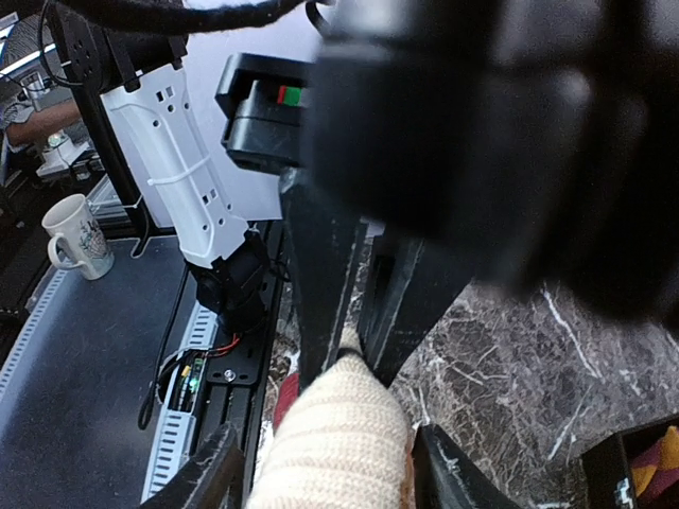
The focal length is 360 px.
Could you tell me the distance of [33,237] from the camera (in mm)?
727

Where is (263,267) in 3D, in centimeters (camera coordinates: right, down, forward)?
(-7.4, 1.4, 40.6)

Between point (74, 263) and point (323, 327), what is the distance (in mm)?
619

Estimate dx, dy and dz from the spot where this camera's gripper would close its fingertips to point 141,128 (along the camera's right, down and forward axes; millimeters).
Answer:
(-160, -159, 174)

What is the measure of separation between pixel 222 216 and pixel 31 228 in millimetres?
818

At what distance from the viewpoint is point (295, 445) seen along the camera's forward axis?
2.59 inches

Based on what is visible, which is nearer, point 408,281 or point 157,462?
point 408,281

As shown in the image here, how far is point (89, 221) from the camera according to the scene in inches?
20.71

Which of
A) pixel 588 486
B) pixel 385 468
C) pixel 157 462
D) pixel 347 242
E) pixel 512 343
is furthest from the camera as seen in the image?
pixel 512 343

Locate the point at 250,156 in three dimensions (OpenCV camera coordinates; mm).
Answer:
(-19, -24, 84)

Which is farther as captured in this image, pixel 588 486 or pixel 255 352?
pixel 255 352

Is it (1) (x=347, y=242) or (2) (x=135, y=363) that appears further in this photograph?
(2) (x=135, y=363)

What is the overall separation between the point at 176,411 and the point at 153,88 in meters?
0.357

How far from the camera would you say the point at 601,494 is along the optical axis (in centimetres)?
23.9

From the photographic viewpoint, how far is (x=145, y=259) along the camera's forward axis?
599 mm

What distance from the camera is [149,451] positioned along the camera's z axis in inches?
13.81

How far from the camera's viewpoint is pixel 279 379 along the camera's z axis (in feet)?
1.376

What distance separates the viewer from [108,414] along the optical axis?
38.6 cm

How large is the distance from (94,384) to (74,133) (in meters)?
0.927

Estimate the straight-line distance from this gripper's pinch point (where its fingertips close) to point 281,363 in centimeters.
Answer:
35.5

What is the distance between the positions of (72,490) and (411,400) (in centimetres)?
43.6

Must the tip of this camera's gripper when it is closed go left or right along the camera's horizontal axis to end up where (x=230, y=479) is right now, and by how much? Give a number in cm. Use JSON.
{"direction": "left", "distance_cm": 2.3}

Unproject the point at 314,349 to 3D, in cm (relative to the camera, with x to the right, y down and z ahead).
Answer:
(-0.4, 2.6, 9.7)

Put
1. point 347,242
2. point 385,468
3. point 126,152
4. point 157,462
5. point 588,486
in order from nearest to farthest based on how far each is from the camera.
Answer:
point 385,468
point 347,242
point 588,486
point 157,462
point 126,152

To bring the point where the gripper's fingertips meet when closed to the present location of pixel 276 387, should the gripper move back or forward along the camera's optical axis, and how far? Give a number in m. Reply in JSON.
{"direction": "forward", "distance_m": 0.317}

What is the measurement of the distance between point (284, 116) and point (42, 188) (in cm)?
128.2

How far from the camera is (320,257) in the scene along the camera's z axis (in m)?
0.090
